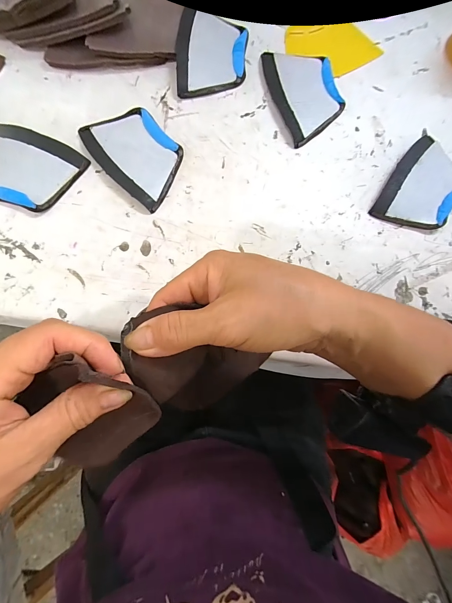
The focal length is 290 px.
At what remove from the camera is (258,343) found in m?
0.149

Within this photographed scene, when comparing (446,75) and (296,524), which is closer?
(296,524)

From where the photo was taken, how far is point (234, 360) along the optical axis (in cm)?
27.1

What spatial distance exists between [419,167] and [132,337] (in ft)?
1.071

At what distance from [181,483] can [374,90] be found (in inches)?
19.03

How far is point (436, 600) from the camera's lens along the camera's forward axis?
2.819ft

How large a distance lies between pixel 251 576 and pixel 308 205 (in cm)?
32.6

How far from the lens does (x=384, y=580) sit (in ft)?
2.830

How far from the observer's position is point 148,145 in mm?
286

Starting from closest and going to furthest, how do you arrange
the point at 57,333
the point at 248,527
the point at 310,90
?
the point at 57,333 < the point at 248,527 < the point at 310,90

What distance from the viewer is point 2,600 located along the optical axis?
38.1cm

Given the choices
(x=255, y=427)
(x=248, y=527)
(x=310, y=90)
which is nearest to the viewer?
(x=248, y=527)

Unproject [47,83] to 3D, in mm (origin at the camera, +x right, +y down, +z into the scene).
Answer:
(-183, -223, 293)

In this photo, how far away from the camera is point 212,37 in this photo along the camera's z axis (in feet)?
0.986

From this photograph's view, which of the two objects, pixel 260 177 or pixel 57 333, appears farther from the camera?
pixel 260 177

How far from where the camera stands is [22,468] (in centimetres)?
13.1

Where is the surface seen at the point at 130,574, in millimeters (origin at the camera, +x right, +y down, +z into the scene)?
(-88, 252, 264)

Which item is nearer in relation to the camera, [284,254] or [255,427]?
[284,254]

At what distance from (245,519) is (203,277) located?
0.835 ft

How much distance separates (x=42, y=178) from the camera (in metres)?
0.274

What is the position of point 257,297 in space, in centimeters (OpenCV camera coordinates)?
(1.6, -0.2, 14.6)

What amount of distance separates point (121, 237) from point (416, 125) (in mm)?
337

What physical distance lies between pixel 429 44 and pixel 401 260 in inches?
10.09
